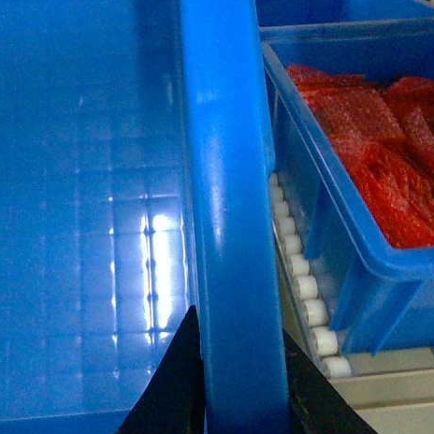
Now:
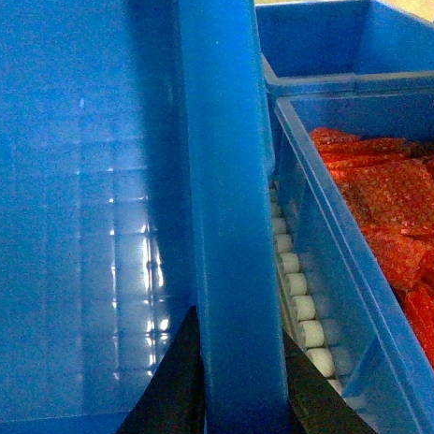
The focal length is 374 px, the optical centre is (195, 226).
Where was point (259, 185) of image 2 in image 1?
moved
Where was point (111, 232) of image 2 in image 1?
moved
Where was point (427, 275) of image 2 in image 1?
[372, 163]
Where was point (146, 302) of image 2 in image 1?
moved
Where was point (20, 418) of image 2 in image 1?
moved
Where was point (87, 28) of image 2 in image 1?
out of view
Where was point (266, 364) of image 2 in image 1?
on the gripper
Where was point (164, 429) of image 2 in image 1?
on the gripper
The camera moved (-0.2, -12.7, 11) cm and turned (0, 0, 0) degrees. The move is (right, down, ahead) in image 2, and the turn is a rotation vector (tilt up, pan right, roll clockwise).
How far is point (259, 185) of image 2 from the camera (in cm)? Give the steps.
In image 1: it moved, so can't triangulate
Depth by eye ~ 7.3 cm
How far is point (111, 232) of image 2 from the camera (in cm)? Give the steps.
In image 1: it moved, so can't triangulate
Depth by eye ~ 23.4 cm
